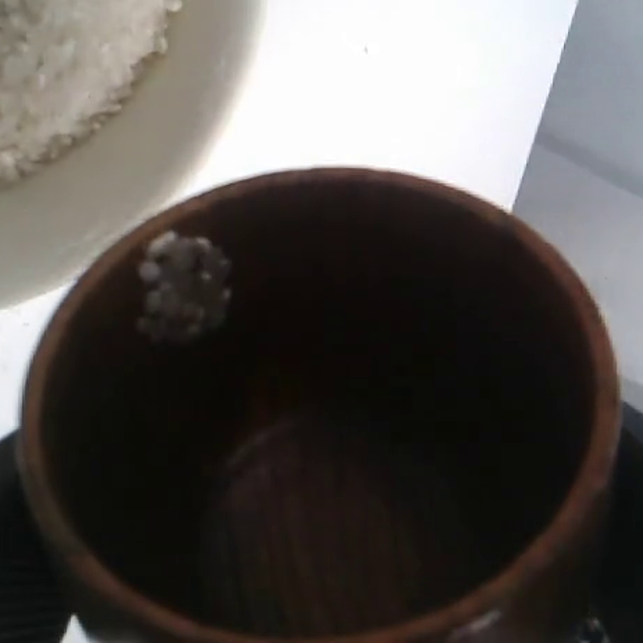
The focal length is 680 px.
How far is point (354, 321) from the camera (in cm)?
12.2
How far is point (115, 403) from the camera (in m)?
0.104
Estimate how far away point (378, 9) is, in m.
0.289
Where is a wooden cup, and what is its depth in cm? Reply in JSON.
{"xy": [325, 392], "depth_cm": 13.1}
